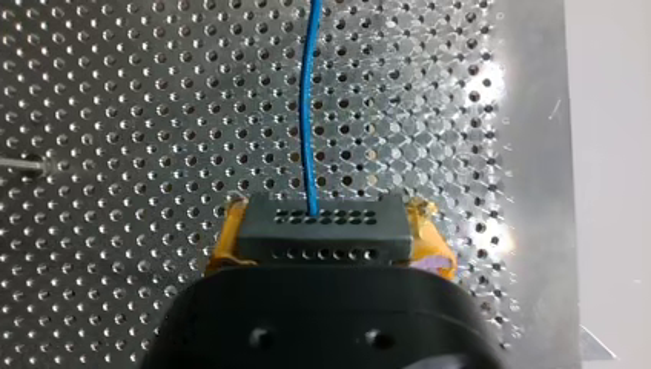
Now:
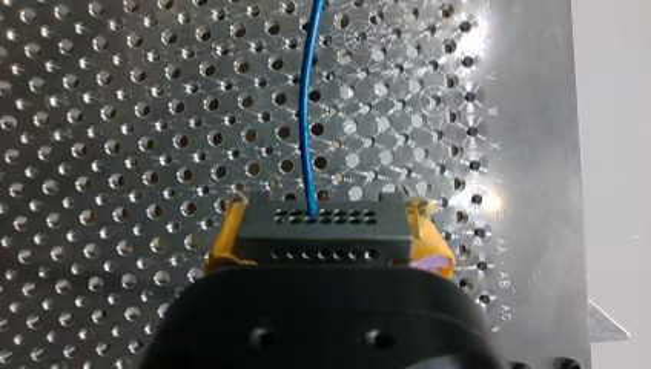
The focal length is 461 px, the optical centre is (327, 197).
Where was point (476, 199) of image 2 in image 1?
[494, 240]
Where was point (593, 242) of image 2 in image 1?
[585, 278]
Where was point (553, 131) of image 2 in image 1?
[555, 190]
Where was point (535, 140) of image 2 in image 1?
[540, 197]
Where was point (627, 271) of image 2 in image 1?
[612, 303]
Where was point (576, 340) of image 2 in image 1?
[570, 357]
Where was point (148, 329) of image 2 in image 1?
hidden
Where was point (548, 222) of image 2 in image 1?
[550, 261]
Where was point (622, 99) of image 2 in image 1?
[610, 168]
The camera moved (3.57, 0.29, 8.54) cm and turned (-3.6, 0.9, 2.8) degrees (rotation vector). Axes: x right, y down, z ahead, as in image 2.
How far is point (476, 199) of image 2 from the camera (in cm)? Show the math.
In image 1: (494, 240)
Lens distortion: small
Without the rotation = (494, 240) rotated by (3.6, -0.9, -2.8) degrees = (486, 203)
Parallax in x = 486 − 476 = 10 px
Pixels from centre = 486 − 327 = 159 px
Depth = (focal length × move right − pixels from centre × move ahead) ÷ parallax = (461 × 3.57 − 159 × 8.54) ÷ 10 = (1645.77 − 1357.86) ÷ 10 = 287.91 ÷ 10 = 28.8 cm
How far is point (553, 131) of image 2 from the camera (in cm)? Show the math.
In image 1: (555, 190)
Lens distortion: small
Without the rotation = (555, 190) rotated by (3.6, -0.9, -2.8) degrees = (546, 150)
Parallax in y = 150 − 131 = 19 px
Pixels from centre = 150 − 197 = -47 px
Depth = (focal length × move down − pixels from centre × move ahead) ÷ parallax = (461 × 0.29 − (-47) × 8.54) ÷ 19 = (133.69 − (-401.38)) ÷ 19 = 535.07 ÷ 19 = 28.2 cm
